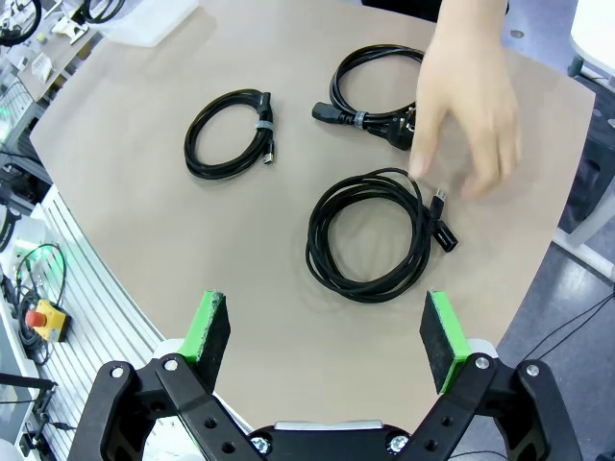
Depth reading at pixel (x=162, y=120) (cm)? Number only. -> 54.7
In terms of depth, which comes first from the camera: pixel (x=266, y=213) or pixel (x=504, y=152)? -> pixel (x=504, y=152)
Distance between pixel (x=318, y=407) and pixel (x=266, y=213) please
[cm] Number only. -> 23.1
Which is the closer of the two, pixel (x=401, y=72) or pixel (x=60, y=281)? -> pixel (x=401, y=72)
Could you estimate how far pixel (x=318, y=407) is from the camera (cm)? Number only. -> 32.4
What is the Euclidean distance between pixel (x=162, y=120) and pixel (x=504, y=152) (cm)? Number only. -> 52.7
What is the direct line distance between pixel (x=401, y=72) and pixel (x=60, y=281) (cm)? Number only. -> 88.2
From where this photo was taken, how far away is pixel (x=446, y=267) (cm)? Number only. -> 33.5
